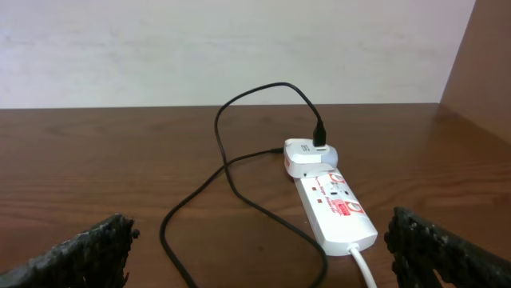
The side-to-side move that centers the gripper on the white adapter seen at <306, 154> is 6.9 cm right.
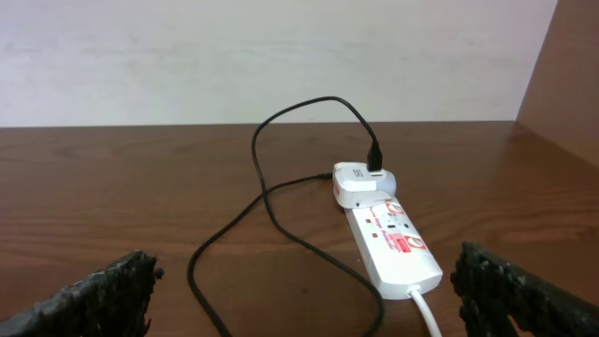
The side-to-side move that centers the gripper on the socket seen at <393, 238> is 9.8 cm right.
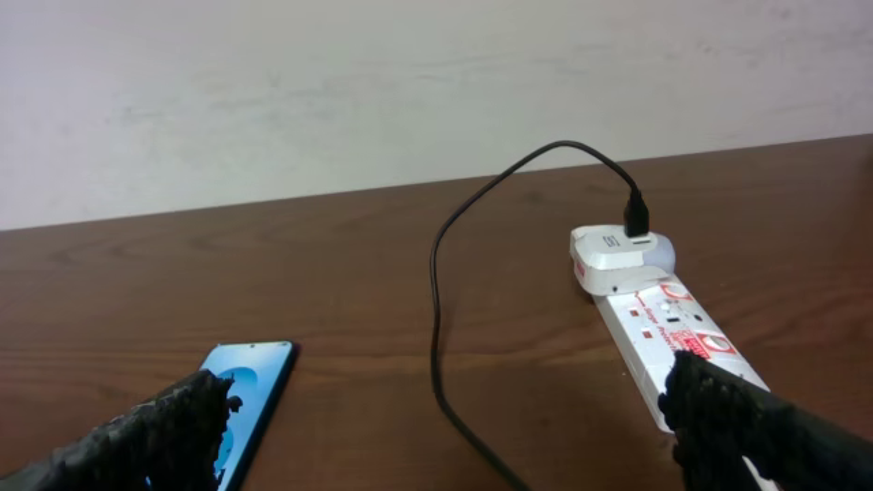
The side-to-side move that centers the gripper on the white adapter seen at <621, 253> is 13.6 cm right.
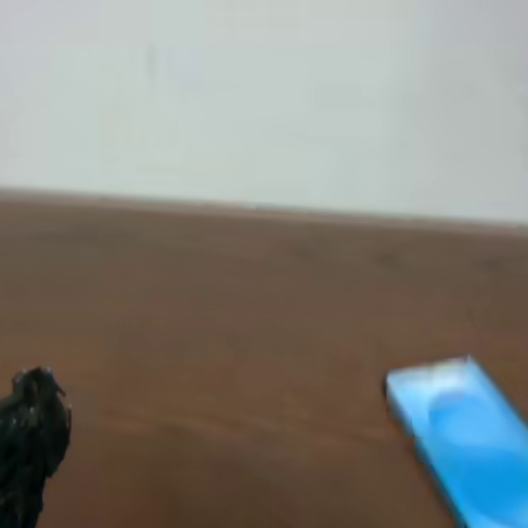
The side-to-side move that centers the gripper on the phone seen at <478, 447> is 10.1 cm right.
